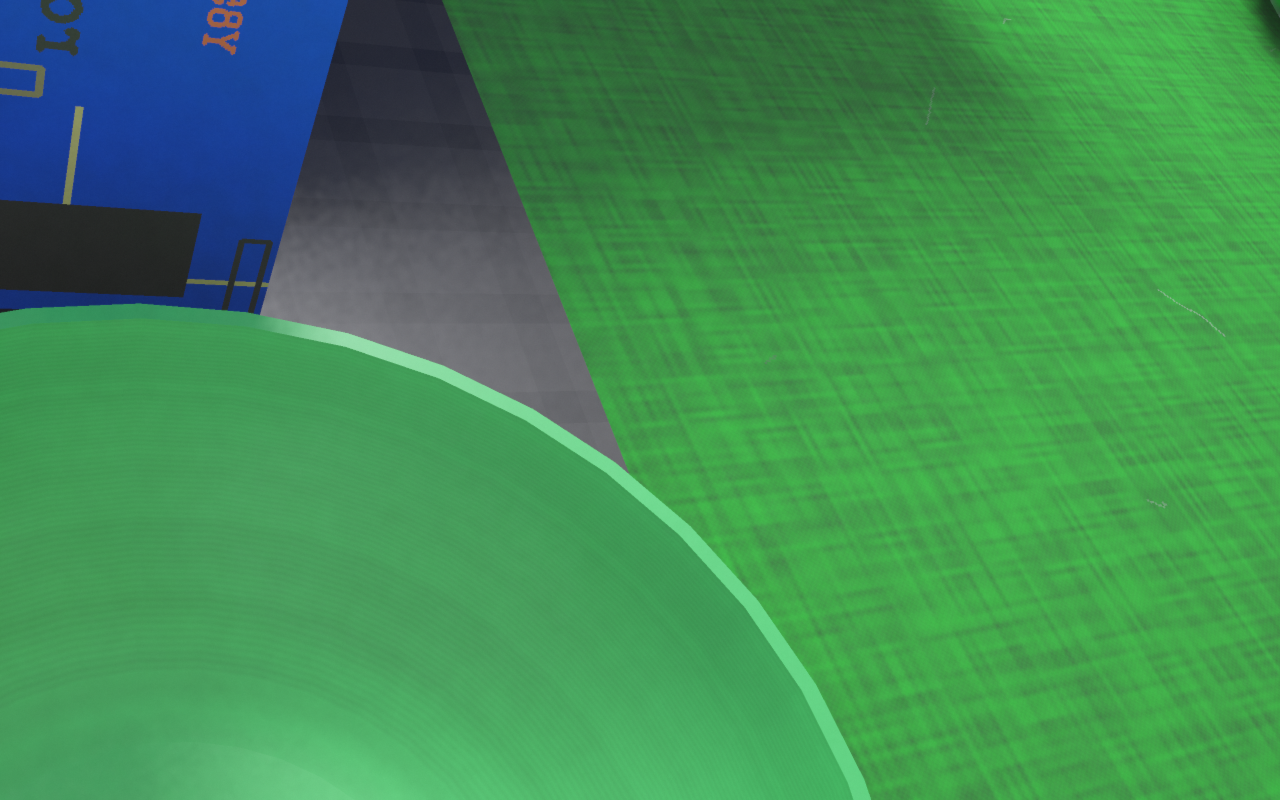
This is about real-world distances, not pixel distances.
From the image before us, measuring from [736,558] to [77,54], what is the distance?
15.3cm

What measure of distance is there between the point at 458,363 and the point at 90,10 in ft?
0.341

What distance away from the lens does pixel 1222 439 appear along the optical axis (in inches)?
15.32

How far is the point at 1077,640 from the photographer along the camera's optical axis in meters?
0.320

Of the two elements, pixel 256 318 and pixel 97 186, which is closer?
pixel 256 318

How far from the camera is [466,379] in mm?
240

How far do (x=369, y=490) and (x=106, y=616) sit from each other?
0.044 meters

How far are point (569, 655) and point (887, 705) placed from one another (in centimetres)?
7.9

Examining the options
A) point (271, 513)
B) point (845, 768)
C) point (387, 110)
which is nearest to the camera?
point (845, 768)

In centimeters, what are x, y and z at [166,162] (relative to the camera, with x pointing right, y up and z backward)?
(-8.1, 4.1, -25.3)

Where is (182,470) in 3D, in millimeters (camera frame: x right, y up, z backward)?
(-72, -11, -233)

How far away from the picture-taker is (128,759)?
0.725 ft

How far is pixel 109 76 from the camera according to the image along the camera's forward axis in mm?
236

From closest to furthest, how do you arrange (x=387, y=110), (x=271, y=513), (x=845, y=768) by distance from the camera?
(x=845, y=768) → (x=271, y=513) → (x=387, y=110)

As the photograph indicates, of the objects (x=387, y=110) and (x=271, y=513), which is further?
(x=387, y=110)

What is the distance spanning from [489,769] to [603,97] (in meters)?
0.202

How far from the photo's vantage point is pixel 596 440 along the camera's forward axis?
30.4 cm

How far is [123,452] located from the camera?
0.229 metres

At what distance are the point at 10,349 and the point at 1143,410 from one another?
0.279 metres

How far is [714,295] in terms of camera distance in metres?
0.350

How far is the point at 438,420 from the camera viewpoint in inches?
9.47

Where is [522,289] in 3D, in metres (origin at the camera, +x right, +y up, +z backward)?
(-0.026, 0.024, -0.325)
